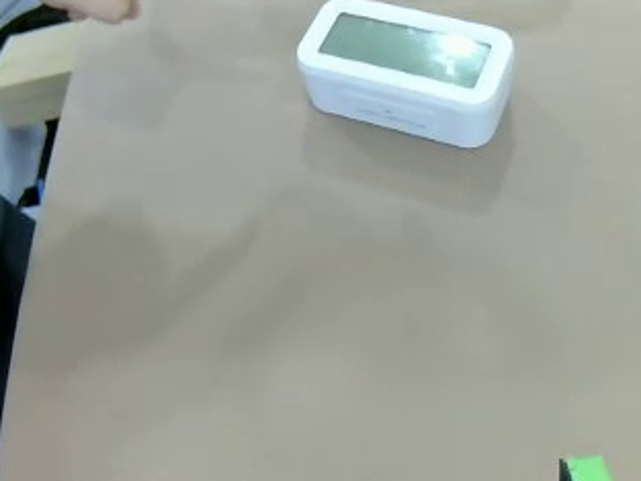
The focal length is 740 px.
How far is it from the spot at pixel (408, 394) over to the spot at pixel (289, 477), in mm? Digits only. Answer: 83
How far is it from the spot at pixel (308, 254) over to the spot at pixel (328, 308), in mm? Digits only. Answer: 39
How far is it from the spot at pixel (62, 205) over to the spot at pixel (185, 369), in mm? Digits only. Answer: 167
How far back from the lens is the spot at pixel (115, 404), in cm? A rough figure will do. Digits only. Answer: 44
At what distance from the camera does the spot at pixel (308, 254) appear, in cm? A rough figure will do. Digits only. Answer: 47
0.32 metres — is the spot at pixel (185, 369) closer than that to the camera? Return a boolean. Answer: False
